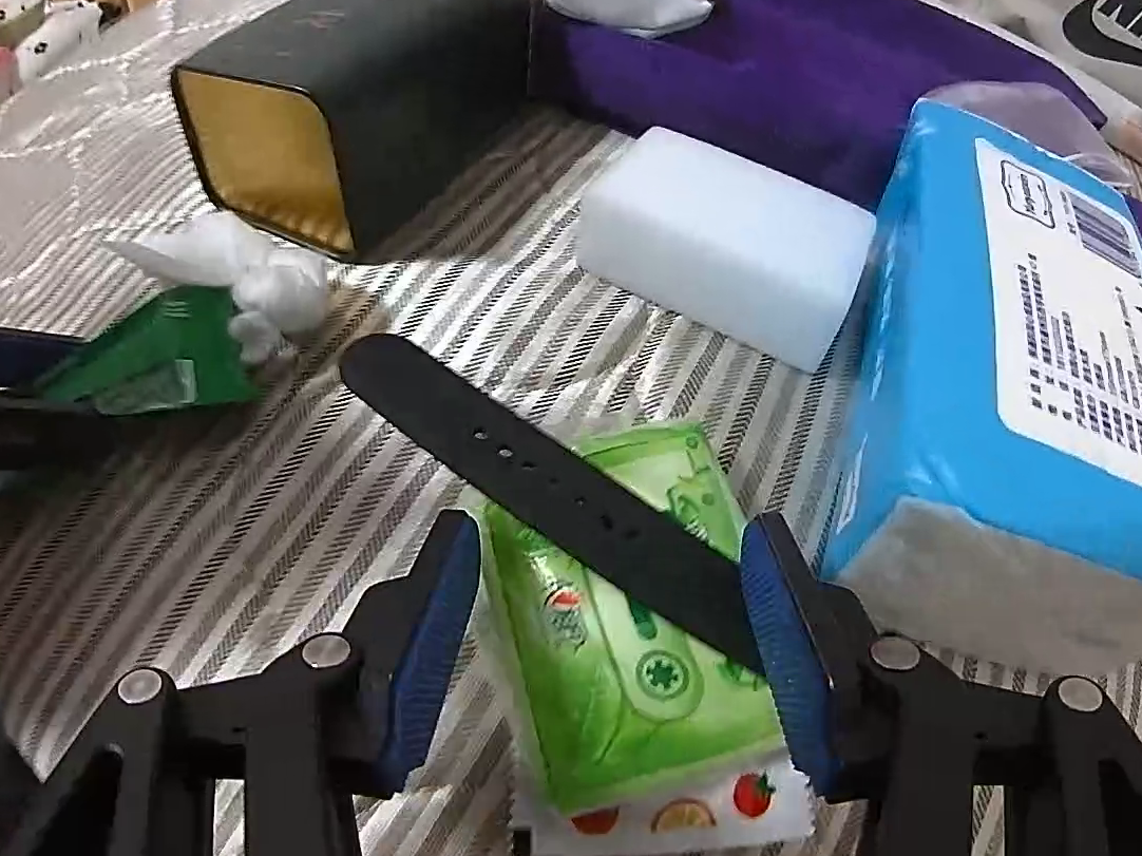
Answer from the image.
To find the green wipes pack at column 624, row 704 in the image after spotting the blue tissue pack at column 1022, row 509, should I look right or left?
Answer: left
Which appears later when sweeping across the photo from left to right, the green wipes pack at column 624, row 704 or the blue tissue pack at column 1022, row 509?
Answer: the blue tissue pack
Suppose a depth sensor's output is colored so far things are bright and near things are dark. Which of the white sponge block at column 693, row 227 or the blue tissue pack at column 1022, row 509 shows up brighter?
Answer: the white sponge block
